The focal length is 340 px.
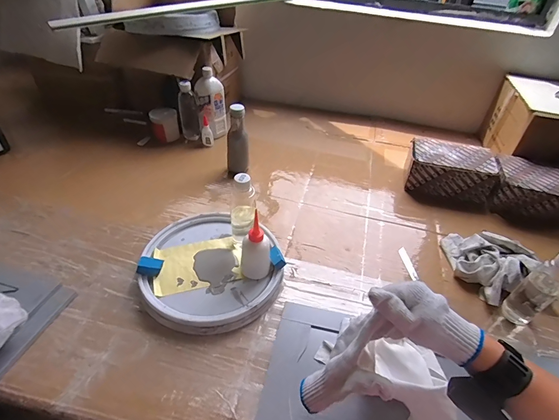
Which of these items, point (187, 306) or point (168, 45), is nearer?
point (187, 306)

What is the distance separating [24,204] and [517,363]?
1.083m

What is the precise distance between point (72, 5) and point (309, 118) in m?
0.861

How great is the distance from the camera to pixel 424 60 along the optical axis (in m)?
1.287

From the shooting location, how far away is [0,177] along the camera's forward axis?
3.266 feet

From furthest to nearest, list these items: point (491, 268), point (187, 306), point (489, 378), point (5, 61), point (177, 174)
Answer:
point (5, 61) > point (177, 174) > point (491, 268) > point (187, 306) > point (489, 378)

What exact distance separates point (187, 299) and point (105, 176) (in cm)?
54.8

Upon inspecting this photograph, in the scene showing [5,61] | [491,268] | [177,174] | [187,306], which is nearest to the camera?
[187,306]

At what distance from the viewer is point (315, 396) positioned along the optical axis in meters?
0.442

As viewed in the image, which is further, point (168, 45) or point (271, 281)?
point (168, 45)

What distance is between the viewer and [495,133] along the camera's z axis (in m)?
1.177

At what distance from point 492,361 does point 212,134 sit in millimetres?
1033

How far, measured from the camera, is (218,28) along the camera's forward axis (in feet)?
3.894

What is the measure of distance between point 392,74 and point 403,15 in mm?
215

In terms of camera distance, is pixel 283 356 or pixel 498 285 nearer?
pixel 283 356

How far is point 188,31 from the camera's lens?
3.660 feet

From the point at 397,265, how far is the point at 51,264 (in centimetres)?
78.0

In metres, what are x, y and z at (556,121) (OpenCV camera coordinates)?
(0.775, -0.247, 0.906)

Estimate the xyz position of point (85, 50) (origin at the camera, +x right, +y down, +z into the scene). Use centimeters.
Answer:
(-64.6, -53.1, 115.4)

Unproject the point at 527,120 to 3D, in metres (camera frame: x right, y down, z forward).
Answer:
(0.733, -0.263, 0.961)

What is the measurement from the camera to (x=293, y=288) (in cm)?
72.6

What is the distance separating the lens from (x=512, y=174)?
35.71 inches

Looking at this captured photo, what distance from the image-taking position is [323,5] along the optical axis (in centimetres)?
129.4
